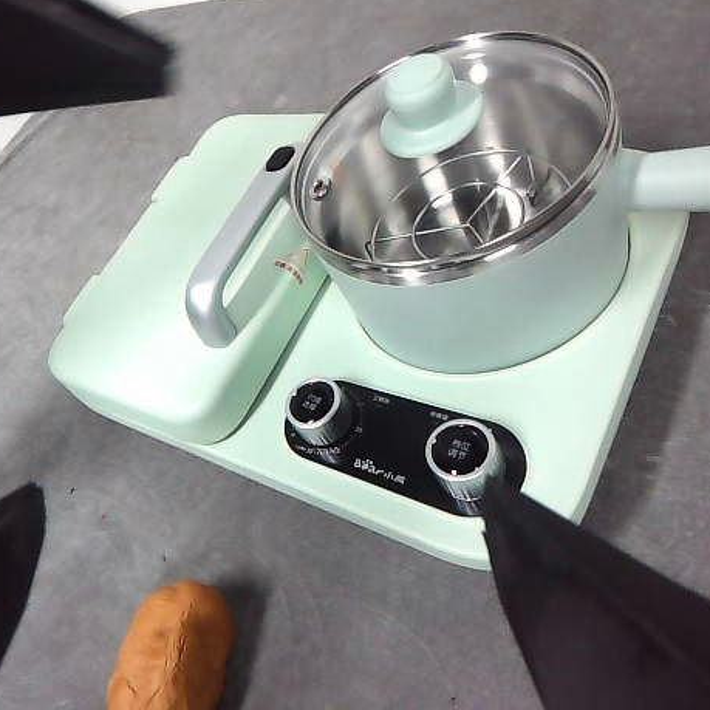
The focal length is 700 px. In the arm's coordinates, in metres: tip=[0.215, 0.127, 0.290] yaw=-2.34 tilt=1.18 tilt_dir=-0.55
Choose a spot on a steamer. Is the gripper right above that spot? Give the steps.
Steamer: pixel (498, 291)
Spot straight below the gripper: below the picture
Offset right in the picture ≈ 0.044 m
Offset up in the picture ≈ 0.168 m
Picture right, in the arm's axes = (cos(yaw), sin(yaw)) = (cos(-2.34), sin(-2.34)) = (-0.696, -0.718)
Picture up, in the arm's axes = (-sin(yaw), cos(yaw)) = (0.718, -0.696)
Move = offset right · picture right + offset up · picture up = 0.044 · (-0.696, -0.718) + 0.168 · (0.718, -0.696) = (0.090, -0.149) m
Goal = tip + move = (0.215, 0.127) + (0.090, -0.149) = (0.305, -0.022) m
Distance to move = √(0.090² + (-0.149)²) = 0.174 m
Lined up (within 0.02 m)? 0.174 ≥ 0.02, so no
